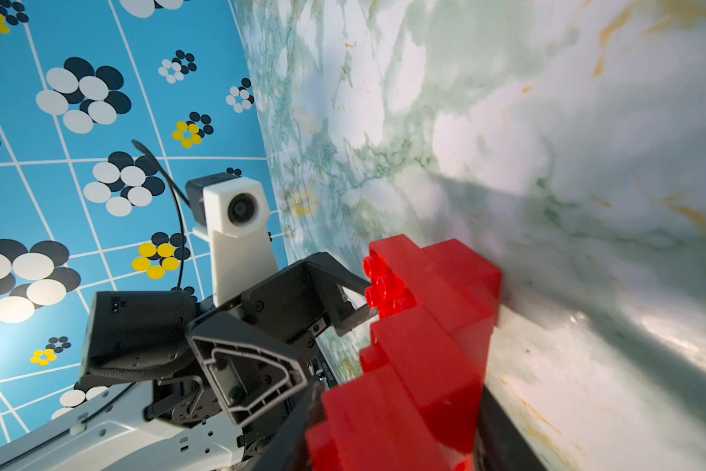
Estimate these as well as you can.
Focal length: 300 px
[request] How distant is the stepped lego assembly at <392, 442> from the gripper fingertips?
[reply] 35mm
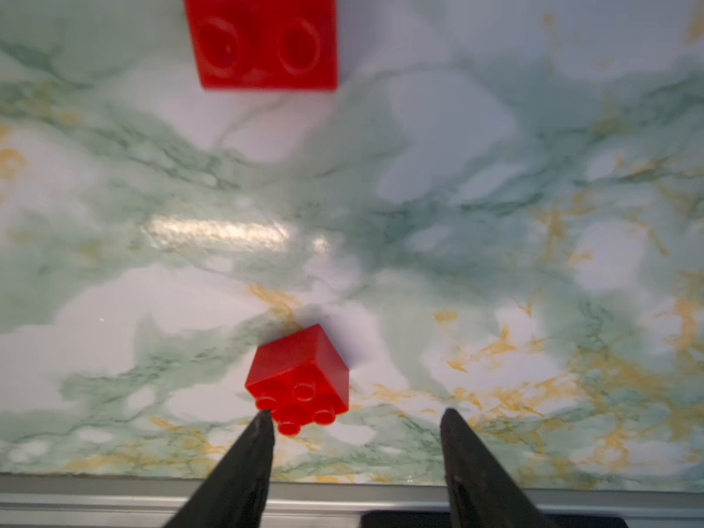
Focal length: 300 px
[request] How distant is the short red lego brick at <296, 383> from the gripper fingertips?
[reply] 27mm
